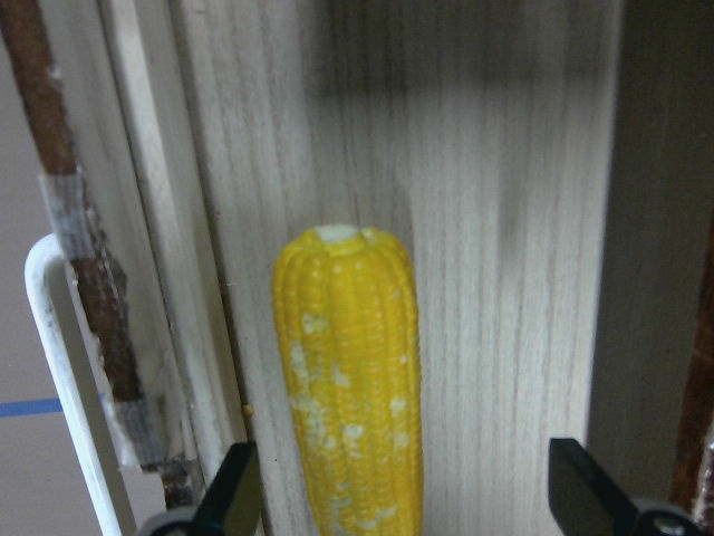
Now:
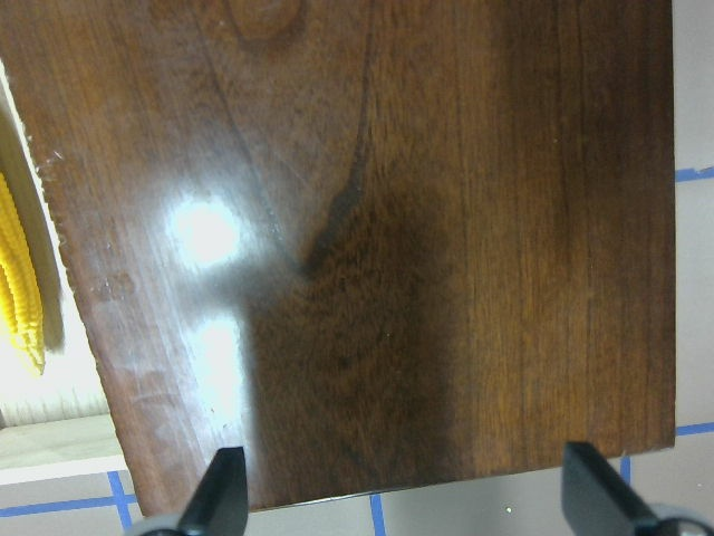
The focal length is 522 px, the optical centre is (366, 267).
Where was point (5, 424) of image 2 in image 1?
out of view
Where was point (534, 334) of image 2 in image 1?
out of view
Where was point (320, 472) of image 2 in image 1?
out of view
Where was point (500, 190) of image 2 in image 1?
out of view
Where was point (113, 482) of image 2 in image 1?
out of view
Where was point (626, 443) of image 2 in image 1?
out of view
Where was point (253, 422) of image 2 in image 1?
out of view
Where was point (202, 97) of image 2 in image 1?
out of view
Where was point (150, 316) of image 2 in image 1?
out of view
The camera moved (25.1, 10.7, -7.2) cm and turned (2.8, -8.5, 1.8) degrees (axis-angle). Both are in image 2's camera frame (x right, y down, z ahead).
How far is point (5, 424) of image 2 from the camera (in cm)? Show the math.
Match in image 1: out of view, so can't triangulate
Depth: about 37.9 cm
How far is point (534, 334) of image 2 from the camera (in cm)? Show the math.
Match in image 1: out of view, so can't triangulate
Depth: about 22.2 cm
